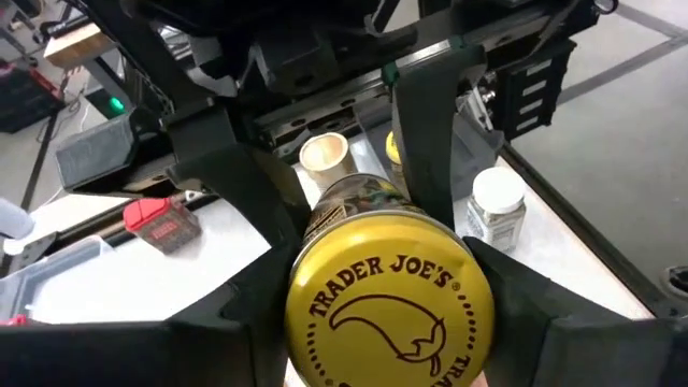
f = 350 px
Query: If the robot's other arm moved the white-lidded jar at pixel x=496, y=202 into line with this gripper, toward which side of the image would it move it?
Result: left
Query: In the picture, would the white-lidded jar be moved right or left to get to the lid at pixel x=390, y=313?
Result: left
Query: So to get the white-lidded jar to the lid, are we moving it closer to the camera or farther from the camera?
Result: closer
Query: Moving the lid toward the white-lidded jar: up or down, as seen in the picture?
Result: up
